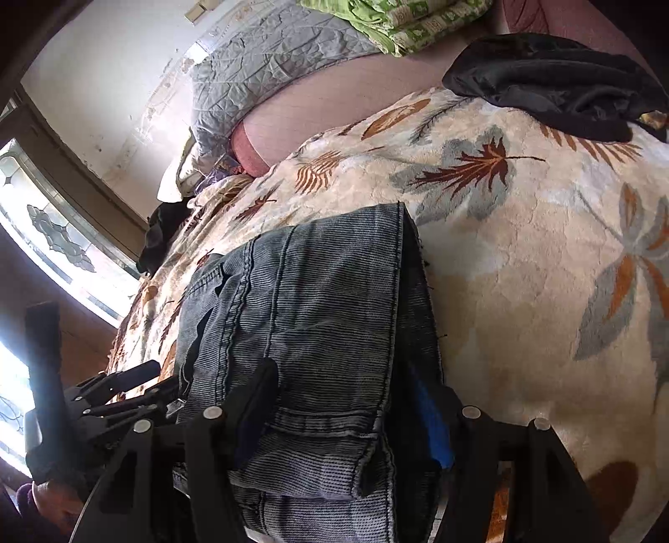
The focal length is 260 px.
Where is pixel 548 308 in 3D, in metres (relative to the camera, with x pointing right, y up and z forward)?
(0.108, -0.007, 0.100)

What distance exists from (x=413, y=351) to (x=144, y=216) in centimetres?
159.2

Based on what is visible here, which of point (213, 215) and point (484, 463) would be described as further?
point (213, 215)

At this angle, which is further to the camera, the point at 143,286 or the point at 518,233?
the point at 143,286

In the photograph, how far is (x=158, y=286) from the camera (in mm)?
532

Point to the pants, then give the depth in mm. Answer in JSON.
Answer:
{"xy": [318, 301], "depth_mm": 134}

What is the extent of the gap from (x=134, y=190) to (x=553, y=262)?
5.405 feet

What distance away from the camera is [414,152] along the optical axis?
25.9 centimetres

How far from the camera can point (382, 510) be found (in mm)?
66

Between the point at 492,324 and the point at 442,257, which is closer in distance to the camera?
the point at 492,324

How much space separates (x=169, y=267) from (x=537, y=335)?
71.4 centimetres

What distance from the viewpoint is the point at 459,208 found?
0.576 ft

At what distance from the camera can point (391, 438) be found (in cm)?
9.3

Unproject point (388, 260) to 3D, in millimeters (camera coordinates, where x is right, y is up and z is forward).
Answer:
(26, 18, 134)

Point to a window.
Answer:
[50,250]

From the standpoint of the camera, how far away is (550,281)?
10.6cm

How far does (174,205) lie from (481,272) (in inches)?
38.32

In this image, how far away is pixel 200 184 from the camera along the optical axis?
0.71m

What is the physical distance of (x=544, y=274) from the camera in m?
0.11
